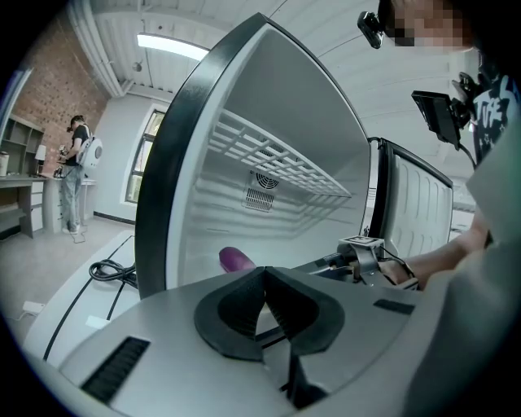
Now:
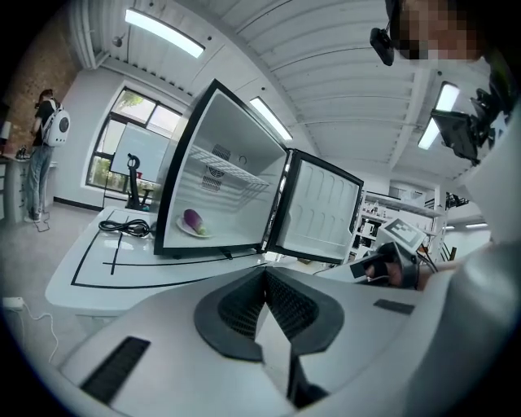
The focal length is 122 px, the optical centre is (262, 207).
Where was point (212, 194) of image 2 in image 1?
[262, 215]
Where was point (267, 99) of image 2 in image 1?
hidden
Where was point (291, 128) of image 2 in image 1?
hidden
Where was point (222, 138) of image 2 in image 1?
[273, 128]
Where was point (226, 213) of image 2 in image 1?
[282, 242]
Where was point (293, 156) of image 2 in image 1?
[382, 150]
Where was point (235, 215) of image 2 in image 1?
[294, 243]
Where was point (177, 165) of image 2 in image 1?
[175, 153]
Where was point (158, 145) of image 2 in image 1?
hidden
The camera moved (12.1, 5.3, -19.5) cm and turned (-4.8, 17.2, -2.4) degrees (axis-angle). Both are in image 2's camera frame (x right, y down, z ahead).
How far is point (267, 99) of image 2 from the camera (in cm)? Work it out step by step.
Same point in image 1: hidden, so can't triangulate
Depth: about 191.1 cm
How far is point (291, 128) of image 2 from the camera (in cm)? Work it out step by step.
Same point in image 1: hidden, so can't triangulate
Depth: about 252.5 cm
